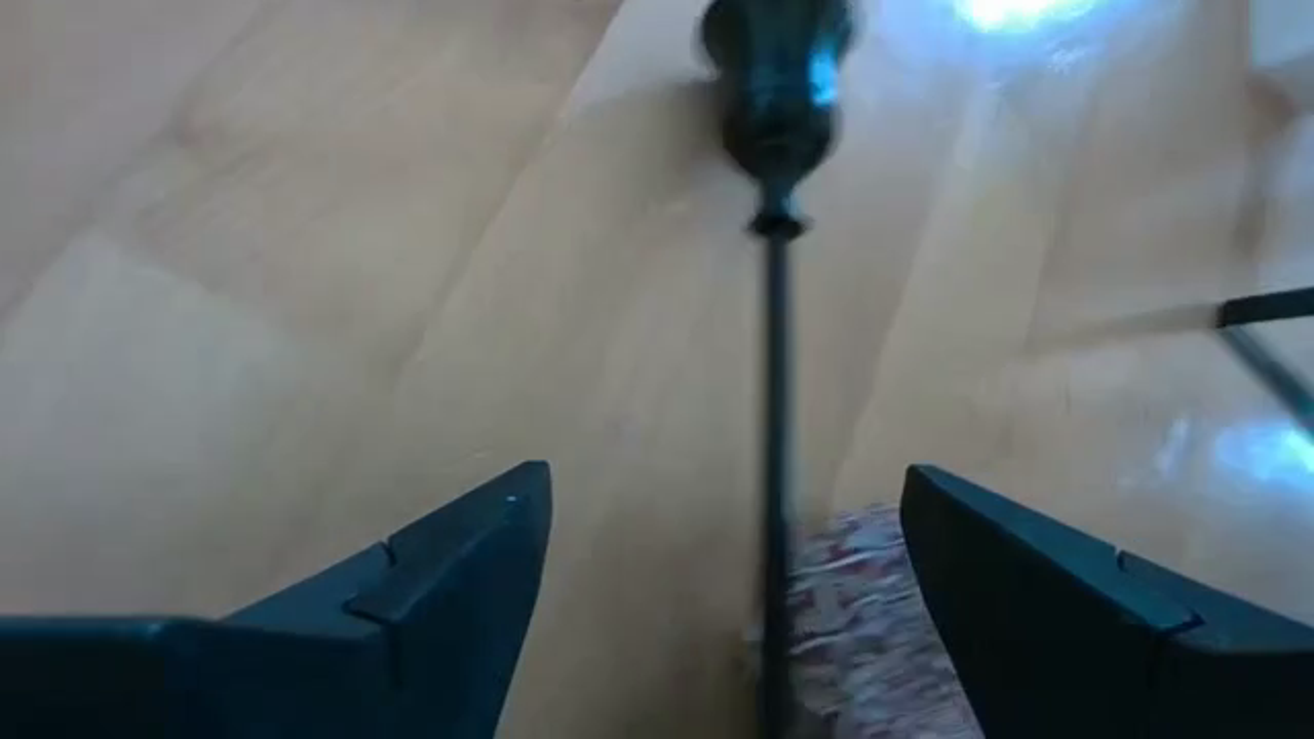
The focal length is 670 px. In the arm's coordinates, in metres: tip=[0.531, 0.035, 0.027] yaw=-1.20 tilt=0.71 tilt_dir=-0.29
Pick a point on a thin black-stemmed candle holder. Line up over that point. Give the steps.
Thin black-stemmed candle holder: pixel (779, 349)
Spot straight below the gripper: (655, 494)
Error right in the image ≈ 0.014 m
Error up in the image ≈ 0.026 m
Image right, in the arm's axes = (cos(yaw), sin(yaw)) = (cos(-1.20), sin(-1.20)) = (0.362, -0.932)
Image up, in the arm's axes = (-sin(yaw), cos(yaw)) = (0.932, 0.362)
Move = error right × image right + error up × image up = 0.014 × (0.362, -0.932) + 0.026 × (0.932, 0.362) = (0.029, -0.004) m
Target = tip + move = (0.531, 0.035) + (0.029, -0.004) = (0.560, 0.031) m
Length of the move = √(0.029² + (-0.004)²) = 0.029 m
Lined up before the move (within 0.02 m)? 0.029 ≥ 0.02, so no
